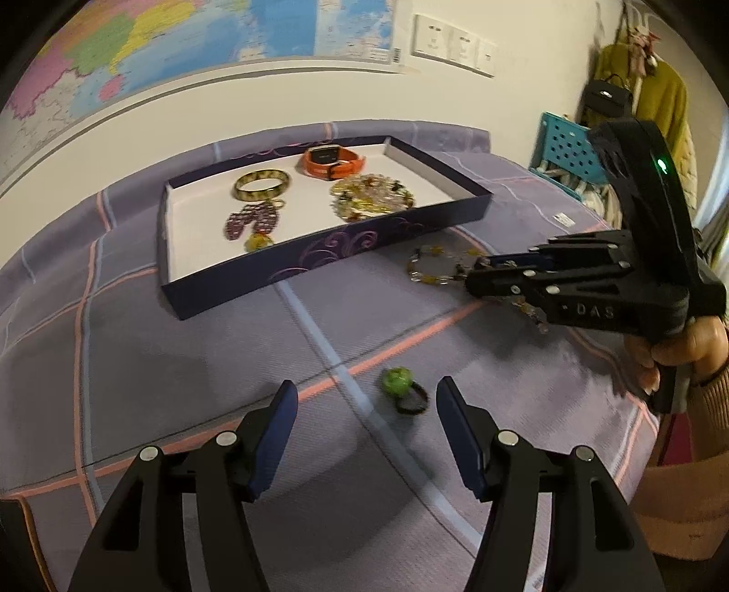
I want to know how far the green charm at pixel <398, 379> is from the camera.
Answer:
13.6 centimetres
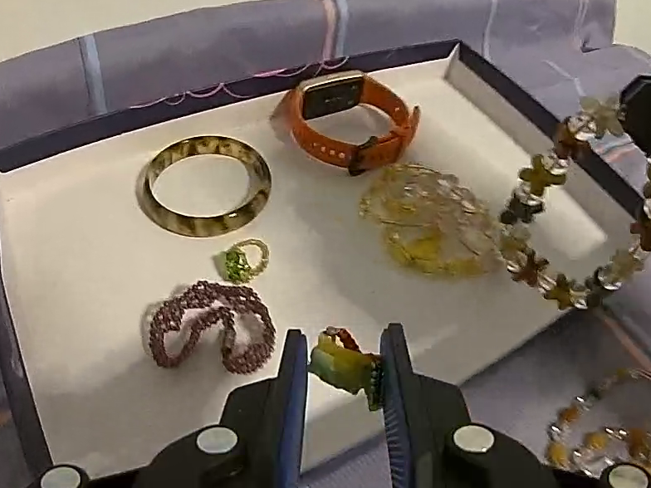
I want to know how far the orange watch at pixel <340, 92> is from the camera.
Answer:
28.8 centimetres
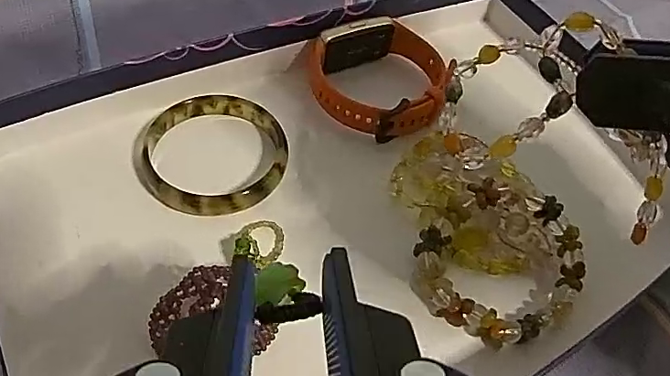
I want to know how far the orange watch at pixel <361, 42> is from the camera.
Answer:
27.7 centimetres
